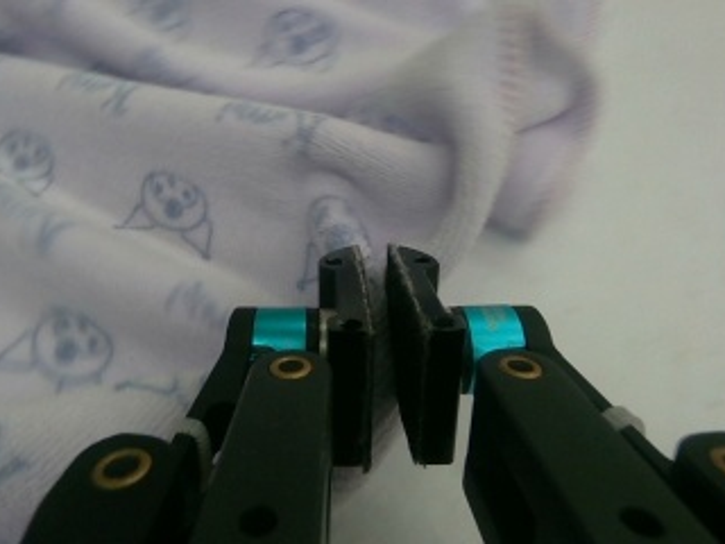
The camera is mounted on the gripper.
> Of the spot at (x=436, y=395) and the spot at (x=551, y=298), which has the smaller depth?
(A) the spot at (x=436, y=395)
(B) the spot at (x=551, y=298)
A
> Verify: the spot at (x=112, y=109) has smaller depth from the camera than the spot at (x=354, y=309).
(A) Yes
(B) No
B
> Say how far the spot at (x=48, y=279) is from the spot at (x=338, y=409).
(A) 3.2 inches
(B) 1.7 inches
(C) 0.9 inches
A
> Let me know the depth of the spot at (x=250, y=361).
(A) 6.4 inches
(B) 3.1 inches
B
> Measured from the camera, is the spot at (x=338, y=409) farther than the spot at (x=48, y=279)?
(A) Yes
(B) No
B
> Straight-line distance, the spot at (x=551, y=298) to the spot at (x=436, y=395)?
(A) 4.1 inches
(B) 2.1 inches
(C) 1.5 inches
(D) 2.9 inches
D
